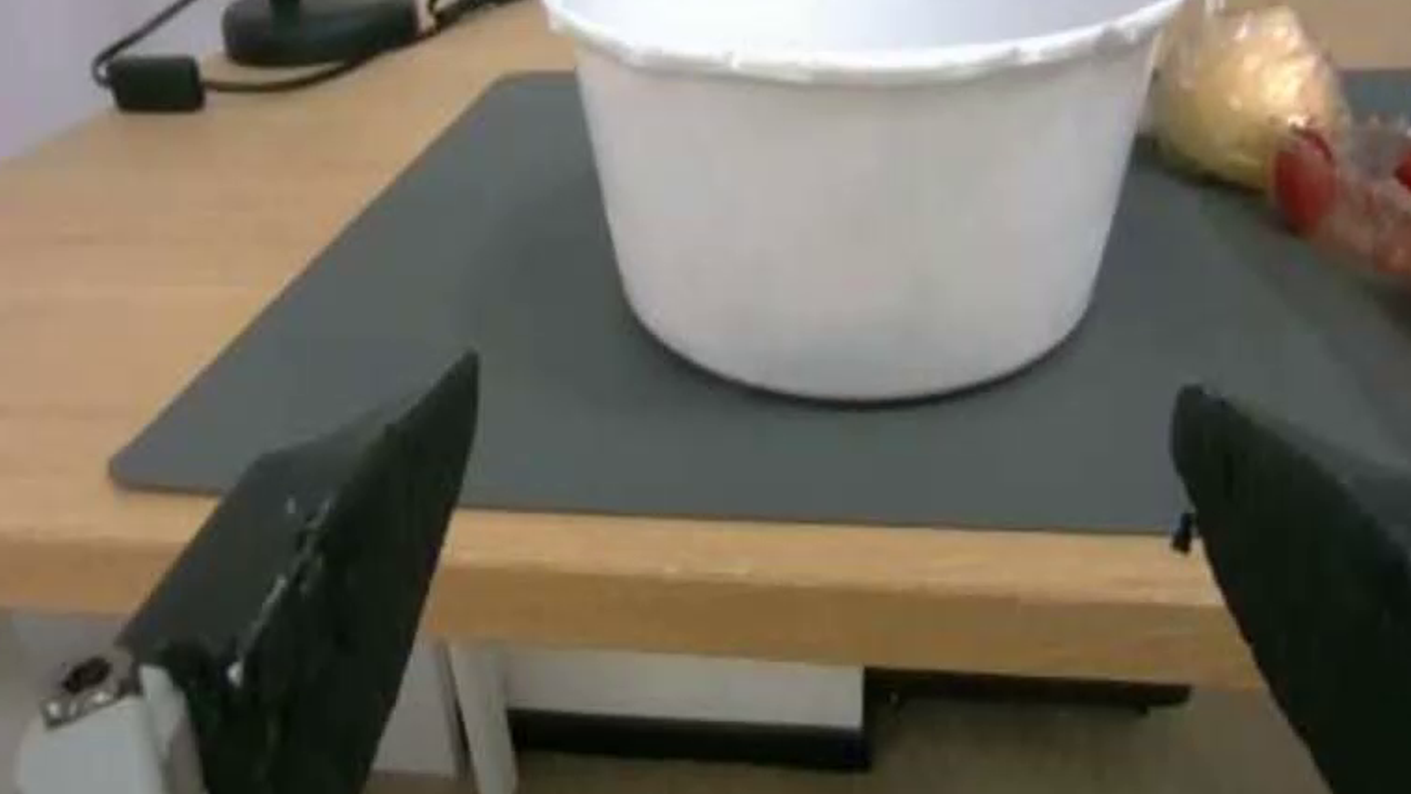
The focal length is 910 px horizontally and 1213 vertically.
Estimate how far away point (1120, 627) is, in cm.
25.8
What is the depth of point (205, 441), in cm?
31.7
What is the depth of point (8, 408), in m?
0.345
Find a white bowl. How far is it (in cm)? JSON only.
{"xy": [861, 118], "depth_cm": 25.9}
